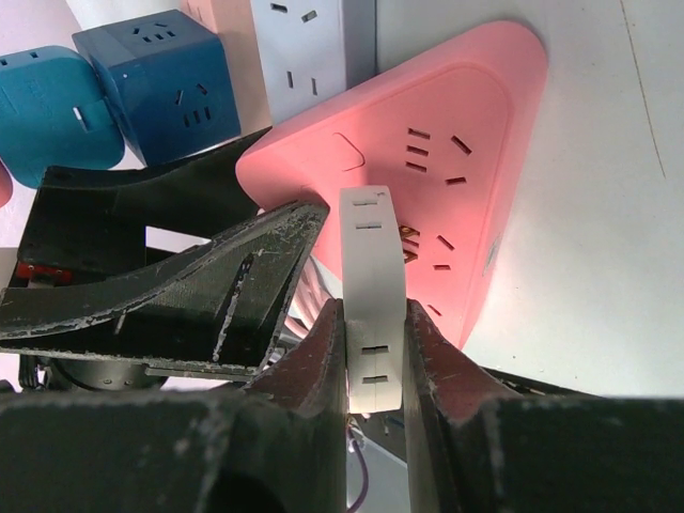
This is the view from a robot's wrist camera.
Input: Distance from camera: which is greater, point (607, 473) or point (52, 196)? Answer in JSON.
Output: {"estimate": "point (52, 196)"}
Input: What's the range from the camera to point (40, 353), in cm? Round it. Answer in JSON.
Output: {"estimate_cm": 17}
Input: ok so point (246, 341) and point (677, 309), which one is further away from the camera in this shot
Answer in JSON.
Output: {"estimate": "point (246, 341)"}
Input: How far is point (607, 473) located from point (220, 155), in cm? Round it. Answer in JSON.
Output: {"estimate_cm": 23}
